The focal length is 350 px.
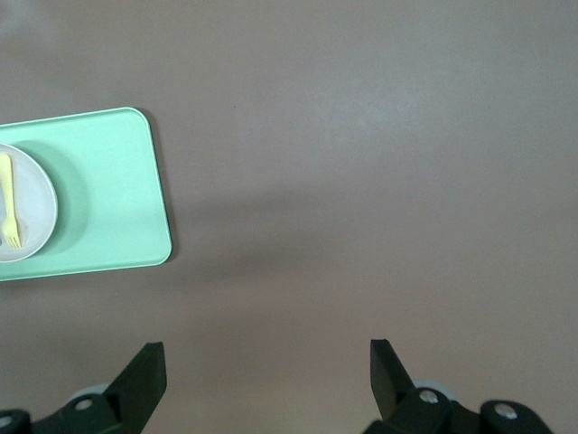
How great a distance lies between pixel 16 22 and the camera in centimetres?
55.1

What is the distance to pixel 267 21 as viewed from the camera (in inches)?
20.65

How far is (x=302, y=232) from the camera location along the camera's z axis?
22.95 inches

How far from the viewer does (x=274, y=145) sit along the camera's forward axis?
0.559m

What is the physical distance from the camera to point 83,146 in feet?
1.902

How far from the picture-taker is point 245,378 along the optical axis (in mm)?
642

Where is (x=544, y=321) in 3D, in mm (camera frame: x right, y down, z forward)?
(425, 173, 582)

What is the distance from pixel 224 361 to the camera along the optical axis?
2.093 ft

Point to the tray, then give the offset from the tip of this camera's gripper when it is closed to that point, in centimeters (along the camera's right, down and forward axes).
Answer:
[108, 190], offset (-29.9, -10.8, 42.7)

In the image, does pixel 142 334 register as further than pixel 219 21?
Yes

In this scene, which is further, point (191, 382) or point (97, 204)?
point (191, 382)

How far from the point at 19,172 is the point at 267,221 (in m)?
0.435

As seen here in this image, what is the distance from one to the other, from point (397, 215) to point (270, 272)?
0.232 metres

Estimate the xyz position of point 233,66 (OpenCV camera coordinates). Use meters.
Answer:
(-0.090, -0.236, 0.541)

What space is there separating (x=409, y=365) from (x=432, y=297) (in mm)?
134

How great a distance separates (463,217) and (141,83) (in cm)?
56.0

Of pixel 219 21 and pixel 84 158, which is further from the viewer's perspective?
pixel 84 158

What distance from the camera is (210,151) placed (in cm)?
56.8
